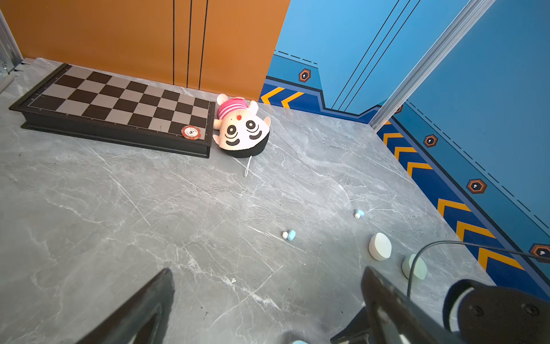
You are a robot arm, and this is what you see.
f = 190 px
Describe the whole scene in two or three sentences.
A grey marble-patterned surface holds a checkered board in a dark frame, a cartoon-face object with a pink hat, and a few small pale pieces. Orange and blue panels with yellow arrow markings stand behind and to the right. Dark, blurry gripper parts and a cable show along the lower edge and right side.
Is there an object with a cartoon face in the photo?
Yes, there is.
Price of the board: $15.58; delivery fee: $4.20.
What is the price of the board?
$15.58
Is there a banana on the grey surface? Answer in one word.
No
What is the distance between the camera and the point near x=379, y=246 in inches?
16.6
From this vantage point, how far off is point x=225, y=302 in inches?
11.2
